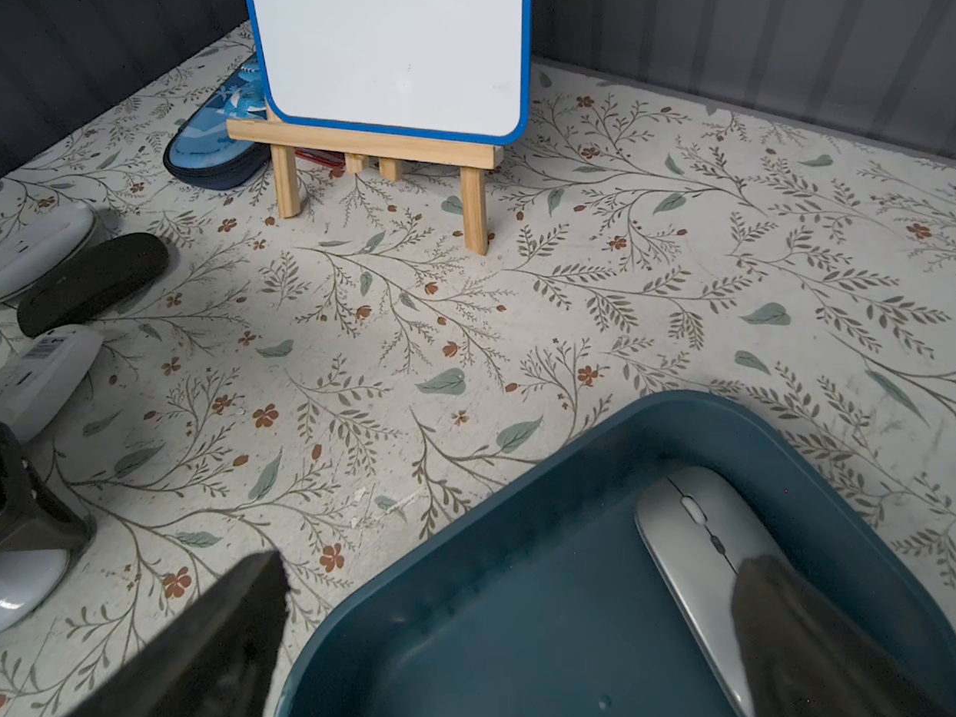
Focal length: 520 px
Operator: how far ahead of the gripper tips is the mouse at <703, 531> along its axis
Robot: Something like 4.6 in.
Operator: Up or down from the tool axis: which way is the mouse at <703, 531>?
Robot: Shift down.
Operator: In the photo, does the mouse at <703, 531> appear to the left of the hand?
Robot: no
